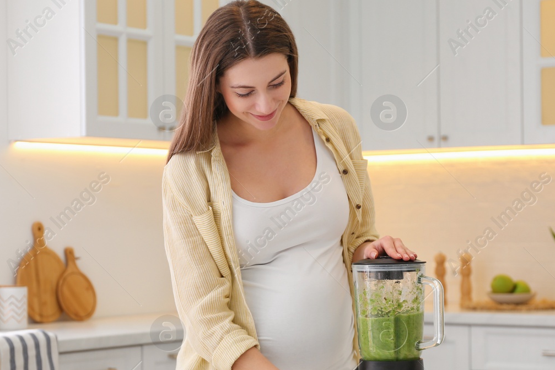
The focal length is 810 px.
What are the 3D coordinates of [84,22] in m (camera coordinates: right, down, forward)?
(-0.68, -0.57, 2.91)

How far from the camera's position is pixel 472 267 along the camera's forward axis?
3698 millimetres

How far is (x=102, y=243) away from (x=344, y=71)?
4.43 feet

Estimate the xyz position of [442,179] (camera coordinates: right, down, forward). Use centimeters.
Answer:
(77, -2, 382)

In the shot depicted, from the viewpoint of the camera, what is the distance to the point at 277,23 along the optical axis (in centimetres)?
140

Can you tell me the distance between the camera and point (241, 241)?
139 cm

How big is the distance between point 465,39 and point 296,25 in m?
0.74

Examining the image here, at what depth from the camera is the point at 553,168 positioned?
3585 mm

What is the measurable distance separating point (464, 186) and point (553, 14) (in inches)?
33.5

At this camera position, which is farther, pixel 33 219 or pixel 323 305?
pixel 33 219

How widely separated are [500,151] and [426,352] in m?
1.05

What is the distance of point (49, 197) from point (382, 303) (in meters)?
2.22

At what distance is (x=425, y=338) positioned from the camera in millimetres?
3057

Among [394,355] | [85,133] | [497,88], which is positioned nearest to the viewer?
[394,355]

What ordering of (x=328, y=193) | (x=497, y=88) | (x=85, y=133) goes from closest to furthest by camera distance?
(x=328, y=193), (x=85, y=133), (x=497, y=88)

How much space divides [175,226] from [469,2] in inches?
98.8

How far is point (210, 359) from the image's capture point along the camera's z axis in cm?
129

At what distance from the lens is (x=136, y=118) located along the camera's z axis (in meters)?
3.08

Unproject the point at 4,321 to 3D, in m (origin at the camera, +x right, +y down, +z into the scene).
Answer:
(-0.97, 0.48, 2.87)

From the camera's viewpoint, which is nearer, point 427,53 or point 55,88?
point 55,88

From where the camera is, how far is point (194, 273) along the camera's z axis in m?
1.32

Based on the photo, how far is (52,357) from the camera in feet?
8.16

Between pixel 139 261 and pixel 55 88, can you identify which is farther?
pixel 139 261
